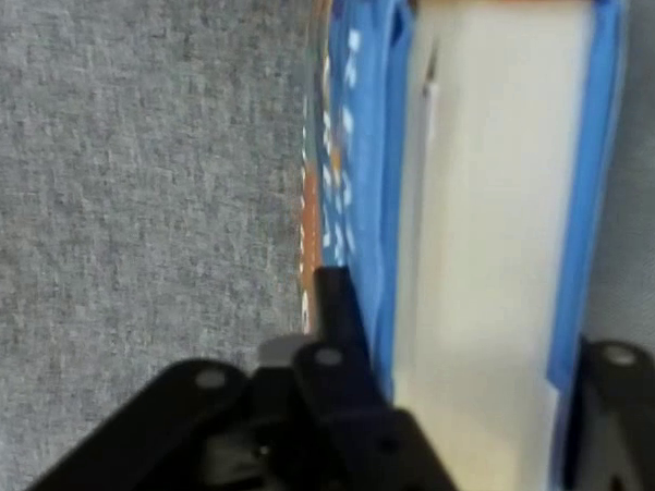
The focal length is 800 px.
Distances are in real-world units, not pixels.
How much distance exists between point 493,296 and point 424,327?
0.52 inches

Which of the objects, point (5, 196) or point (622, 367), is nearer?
point (622, 367)

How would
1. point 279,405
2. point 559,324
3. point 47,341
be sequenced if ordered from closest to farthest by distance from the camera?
point 279,405 → point 559,324 → point 47,341

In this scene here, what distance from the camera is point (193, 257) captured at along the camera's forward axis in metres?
0.508

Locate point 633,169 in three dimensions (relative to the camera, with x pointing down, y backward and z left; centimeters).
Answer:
(-3.8, -40.5, -15.1)

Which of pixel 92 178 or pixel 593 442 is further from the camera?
pixel 92 178

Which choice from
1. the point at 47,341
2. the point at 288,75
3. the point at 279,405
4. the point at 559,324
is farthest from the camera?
the point at 47,341

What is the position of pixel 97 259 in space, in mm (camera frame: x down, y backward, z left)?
(9, -521, 152)

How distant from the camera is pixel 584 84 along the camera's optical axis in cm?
13.5

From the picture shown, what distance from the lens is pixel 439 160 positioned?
0.136 meters

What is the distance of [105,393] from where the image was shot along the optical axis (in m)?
0.561

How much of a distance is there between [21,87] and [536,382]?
425 millimetres

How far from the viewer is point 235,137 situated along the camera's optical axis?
1.561 ft

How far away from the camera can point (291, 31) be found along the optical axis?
0.449 meters

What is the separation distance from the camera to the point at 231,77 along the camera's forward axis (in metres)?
0.464

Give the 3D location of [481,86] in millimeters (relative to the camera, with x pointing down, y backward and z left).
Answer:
(-26, -134, -25)

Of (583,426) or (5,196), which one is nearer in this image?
(583,426)

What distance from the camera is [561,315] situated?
0.474 ft

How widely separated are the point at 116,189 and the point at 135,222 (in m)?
0.024

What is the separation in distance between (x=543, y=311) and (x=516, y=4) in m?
0.054

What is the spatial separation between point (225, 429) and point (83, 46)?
15.93 inches

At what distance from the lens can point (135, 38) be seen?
18.25 inches
